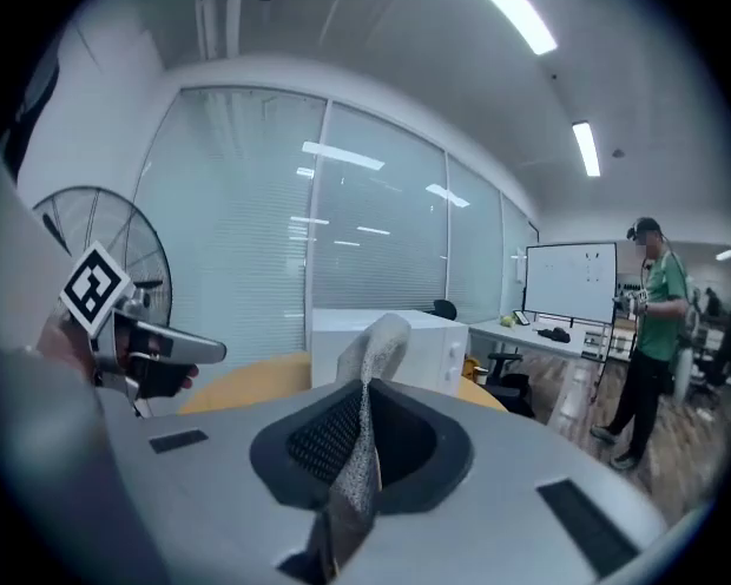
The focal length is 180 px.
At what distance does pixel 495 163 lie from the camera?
5.698 feet

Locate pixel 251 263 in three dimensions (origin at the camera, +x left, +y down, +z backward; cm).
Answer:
(58.0, -14.8, -81.6)

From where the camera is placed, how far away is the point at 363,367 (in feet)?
0.35

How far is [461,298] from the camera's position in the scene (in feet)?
4.94

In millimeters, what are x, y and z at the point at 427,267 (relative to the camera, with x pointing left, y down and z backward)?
(-467, -192, -1299)

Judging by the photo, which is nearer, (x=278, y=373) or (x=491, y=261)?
(x=278, y=373)

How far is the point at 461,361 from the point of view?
48.3 cm

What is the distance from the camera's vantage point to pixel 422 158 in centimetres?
122.8

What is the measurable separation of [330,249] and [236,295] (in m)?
0.56

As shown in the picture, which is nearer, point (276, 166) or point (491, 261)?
point (276, 166)

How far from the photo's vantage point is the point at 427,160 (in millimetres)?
1249

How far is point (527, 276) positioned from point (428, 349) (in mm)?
2490

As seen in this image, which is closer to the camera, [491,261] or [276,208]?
[276,208]

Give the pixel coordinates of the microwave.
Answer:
(423, 347)

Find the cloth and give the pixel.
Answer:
(382, 340)

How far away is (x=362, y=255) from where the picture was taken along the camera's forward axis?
1.07 m

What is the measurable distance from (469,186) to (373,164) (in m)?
1.12

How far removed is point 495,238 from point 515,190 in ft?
4.03

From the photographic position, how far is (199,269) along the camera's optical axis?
0.70 meters
